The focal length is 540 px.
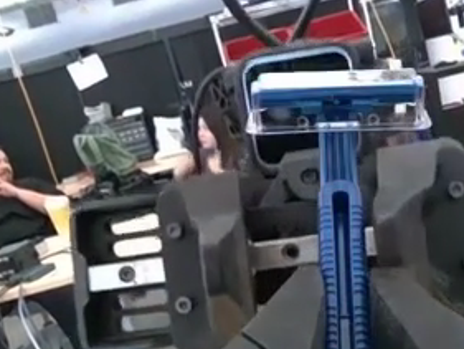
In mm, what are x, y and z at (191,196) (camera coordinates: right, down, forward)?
(-13, 7, 183)

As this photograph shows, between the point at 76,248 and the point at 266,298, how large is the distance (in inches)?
2.84

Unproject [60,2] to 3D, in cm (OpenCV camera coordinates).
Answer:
(-139.9, -141.6, 470.4)

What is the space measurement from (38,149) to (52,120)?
0.260 meters

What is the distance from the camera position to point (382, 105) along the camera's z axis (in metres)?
0.119

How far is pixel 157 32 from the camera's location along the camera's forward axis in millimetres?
4650

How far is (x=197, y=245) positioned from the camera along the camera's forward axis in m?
0.177

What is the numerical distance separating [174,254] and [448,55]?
4.209 meters

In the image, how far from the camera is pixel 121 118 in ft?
14.620

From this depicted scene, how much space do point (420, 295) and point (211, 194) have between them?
0.338ft

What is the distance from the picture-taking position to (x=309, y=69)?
21.0 cm

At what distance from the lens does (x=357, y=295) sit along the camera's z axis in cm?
10.0

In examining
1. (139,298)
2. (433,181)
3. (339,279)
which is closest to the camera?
(339,279)

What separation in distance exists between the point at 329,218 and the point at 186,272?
3.19 inches

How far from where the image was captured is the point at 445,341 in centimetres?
6.8

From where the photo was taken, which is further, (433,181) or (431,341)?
(433,181)

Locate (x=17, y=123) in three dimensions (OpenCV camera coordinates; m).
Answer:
(-1.677, -0.398, 4.489)

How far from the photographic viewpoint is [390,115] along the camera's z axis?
0.396 ft

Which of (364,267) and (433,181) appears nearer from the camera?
(364,267)

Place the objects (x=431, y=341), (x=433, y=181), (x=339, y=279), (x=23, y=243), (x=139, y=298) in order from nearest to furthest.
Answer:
(x=431, y=341) < (x=339, y=279) < (x=433, y=181) < (x=139, y=298) < (x=23, y=243)

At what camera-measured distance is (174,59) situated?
15.288 feet

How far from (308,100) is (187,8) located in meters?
4.820

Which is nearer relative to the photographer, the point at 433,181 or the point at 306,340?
the point at 306,340
